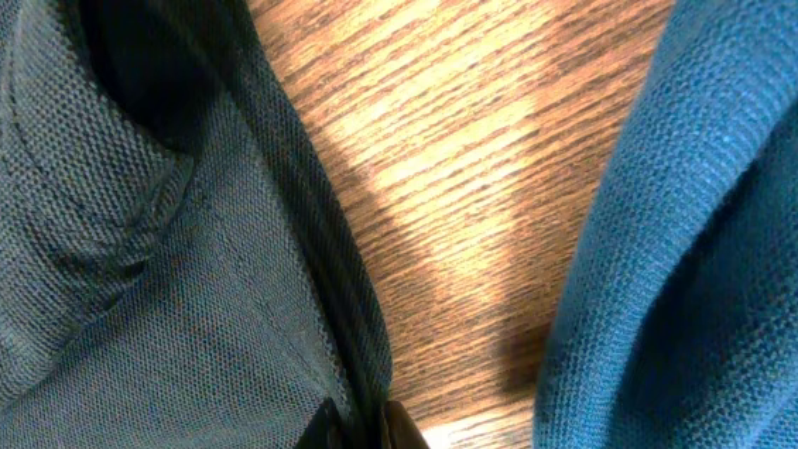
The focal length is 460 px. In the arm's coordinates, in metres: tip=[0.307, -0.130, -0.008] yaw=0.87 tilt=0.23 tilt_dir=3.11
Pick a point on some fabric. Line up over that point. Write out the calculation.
Fabric: at (680, 414)
Spot straight below the gripper: (369, 420)
Error right in the image ~ 0.050 m
Error up in the image ~ 0.016 m
Image right, in the arm's axes = (cos(yaw), sin(yaw)) = (cos(0.87), sin(0.87)) = (0.645, 0.764)
Image up, in the arm's axes = (-sin(yaw), cos(yaw)) = (-0.764, 0.645)
Move = error right * image right + error up * image up = 0.050 * (0.645, 0.764) + 0.016 * (-0.764, 0.645) = (0.020, 0.049) m
Goal = tip + move = (0.307, -0.130) + (0.020, 0.049) = (0.327, -0.081) m
Distance to move = sqrt(0.020**2 + 0.049**2) = 0.053 m
Already lined up (within 0.02 m)? 0.053 >= 0.02, so no
